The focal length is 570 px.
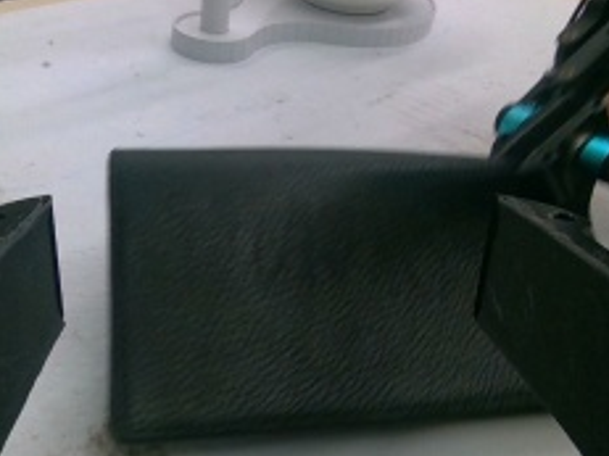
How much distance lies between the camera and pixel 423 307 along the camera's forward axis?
0.663ft

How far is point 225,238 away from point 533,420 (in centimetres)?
12.2

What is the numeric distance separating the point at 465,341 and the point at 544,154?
78mm

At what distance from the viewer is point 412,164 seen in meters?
0.22

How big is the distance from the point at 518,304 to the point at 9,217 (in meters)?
0.09

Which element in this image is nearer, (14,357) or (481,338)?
(14,357)

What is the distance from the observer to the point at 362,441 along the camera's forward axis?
0.19 metres

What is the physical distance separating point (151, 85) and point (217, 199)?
0.580ft

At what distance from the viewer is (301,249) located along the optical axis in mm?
199

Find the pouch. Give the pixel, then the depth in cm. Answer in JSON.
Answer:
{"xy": [304, 283], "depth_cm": 19.5}

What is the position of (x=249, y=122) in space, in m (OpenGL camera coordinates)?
(-0.033, 0.061, -0.328)

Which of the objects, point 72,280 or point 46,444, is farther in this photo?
point 72,280

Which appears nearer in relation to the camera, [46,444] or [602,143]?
[46,444]

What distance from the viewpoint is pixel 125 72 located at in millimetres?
351

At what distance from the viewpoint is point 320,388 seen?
0.18 meters

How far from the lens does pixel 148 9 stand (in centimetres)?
43.7

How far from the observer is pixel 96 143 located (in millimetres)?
287

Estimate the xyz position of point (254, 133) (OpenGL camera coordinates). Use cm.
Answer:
(-2.9, 5.3, -32.1)
